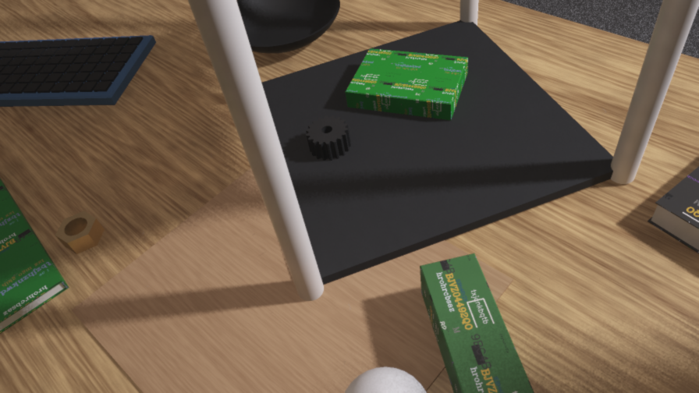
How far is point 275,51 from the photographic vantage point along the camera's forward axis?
0.634 meters

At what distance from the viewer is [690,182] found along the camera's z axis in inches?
16.65

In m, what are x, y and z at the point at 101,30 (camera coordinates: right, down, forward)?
(-0.349, -0.234, 0.764)

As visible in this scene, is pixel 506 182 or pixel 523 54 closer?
pixel 506 182

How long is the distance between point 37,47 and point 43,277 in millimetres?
405

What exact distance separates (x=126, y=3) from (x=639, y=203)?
740 mm

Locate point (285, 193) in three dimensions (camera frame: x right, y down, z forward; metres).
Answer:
(-0.040, -0.002, 0.333)

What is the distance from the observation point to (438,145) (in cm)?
50.3

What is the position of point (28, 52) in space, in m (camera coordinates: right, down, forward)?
(-0.423, -0.190, 0.715)

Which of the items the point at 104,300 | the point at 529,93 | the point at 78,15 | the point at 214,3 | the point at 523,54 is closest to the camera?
the point at 214,3

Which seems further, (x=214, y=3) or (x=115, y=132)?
(x=115, y=132)

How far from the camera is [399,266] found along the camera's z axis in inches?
16.99

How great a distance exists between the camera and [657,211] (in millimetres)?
421

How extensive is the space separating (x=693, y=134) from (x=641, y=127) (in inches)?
4.57

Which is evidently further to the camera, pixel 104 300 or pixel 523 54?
pixel 523 54

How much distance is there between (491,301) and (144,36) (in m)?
0.576

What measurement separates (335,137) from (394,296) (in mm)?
162

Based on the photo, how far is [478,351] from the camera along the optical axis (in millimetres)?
336

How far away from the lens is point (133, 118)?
0.616 metres

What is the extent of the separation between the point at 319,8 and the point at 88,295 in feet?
1.459

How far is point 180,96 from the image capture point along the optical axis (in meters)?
0.632

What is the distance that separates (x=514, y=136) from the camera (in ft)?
1.633

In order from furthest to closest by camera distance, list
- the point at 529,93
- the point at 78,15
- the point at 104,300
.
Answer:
the point at 78,15 → the point at 529,93 → the point at 104,300
